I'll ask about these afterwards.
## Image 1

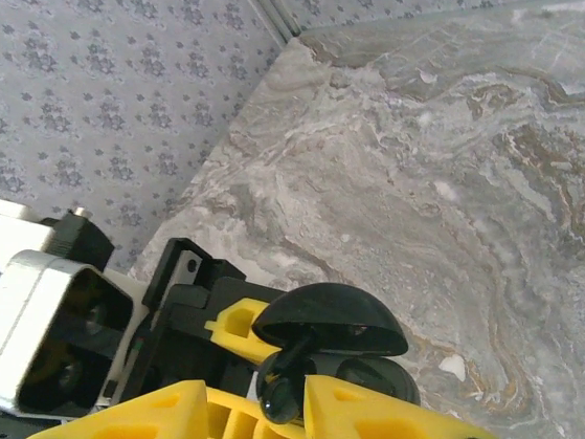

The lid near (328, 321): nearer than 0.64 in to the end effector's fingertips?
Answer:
No
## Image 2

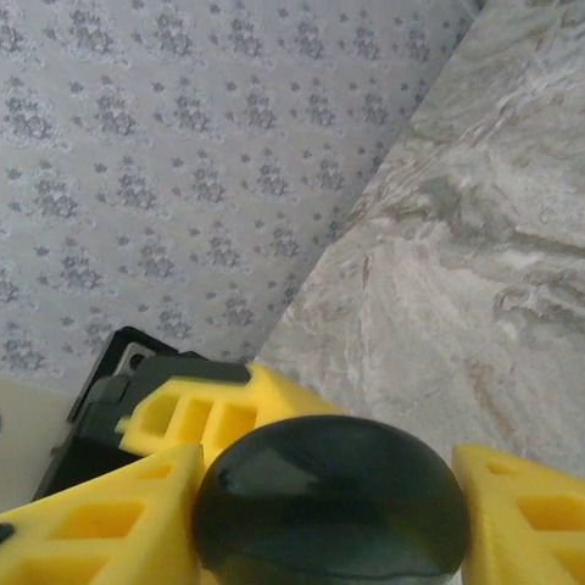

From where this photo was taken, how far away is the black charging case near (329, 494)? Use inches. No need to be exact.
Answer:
Roughly 3 in from the viewpoint.
